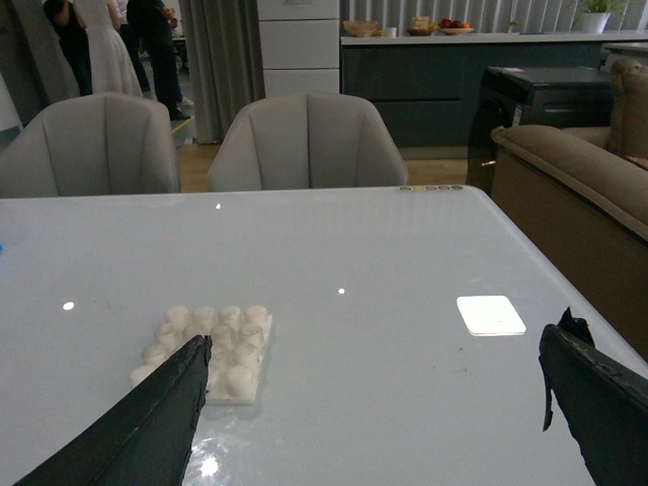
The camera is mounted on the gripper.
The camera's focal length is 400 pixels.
The surface at [34, 154] vs the surface at [260, 395]: is the first one farther from the camera?
Answer:
Yes.
Give me the depth of the surface at [230, 204]. (in centimetres) Digits only.
Answer:
82.3
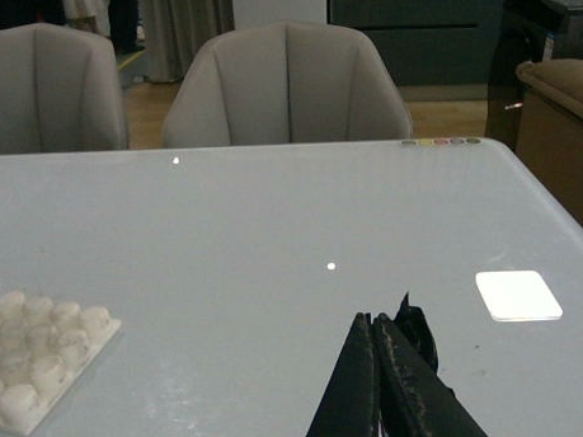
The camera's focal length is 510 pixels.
The surface at [233, 381] vs the surface at [172, 144]: is the first one farther from the camera?
Answer:
No.
Give me the depth of the surface at [59, 135]. (in centimetres) Digits only.
Answer:
104.3
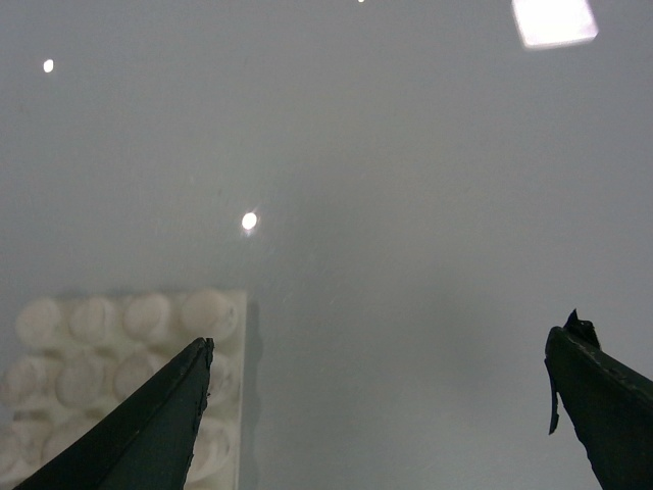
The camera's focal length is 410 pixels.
The surface at [178, 249] vs the surface at [295, 395]: is the first one farther from the camera?
Answer:
Yes.
Give me the depth of the surface at [27, 401]. (in centimetres) Digits only.
Answer:
22.1
